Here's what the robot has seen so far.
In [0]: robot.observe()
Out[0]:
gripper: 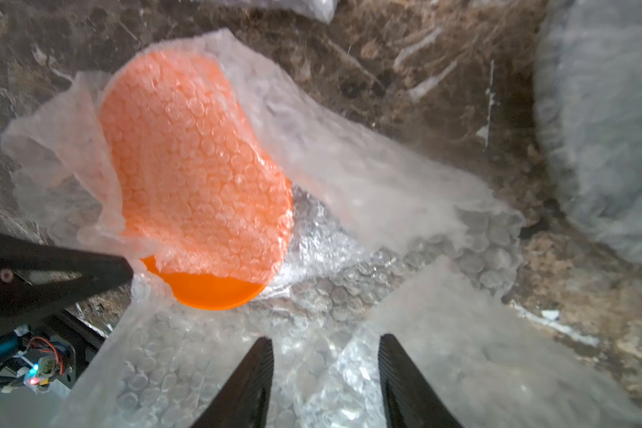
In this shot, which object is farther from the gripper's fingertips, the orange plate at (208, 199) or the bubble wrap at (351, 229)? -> orange plate
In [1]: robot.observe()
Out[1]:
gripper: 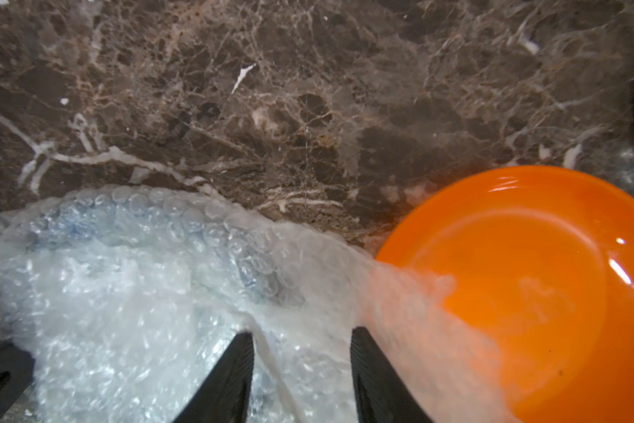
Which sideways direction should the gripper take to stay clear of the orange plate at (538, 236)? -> left
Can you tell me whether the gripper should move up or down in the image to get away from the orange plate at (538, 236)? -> down
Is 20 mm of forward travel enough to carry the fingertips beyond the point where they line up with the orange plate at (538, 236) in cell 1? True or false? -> False.
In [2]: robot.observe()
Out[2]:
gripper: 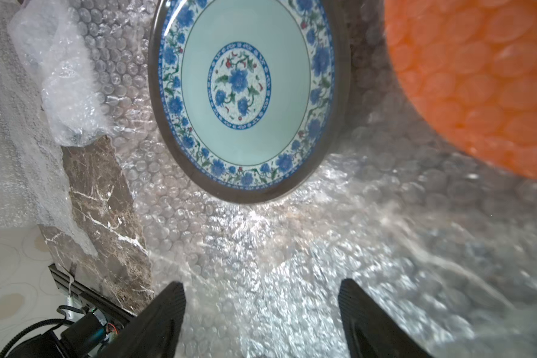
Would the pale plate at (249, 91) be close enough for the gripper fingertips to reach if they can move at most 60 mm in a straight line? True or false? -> False.
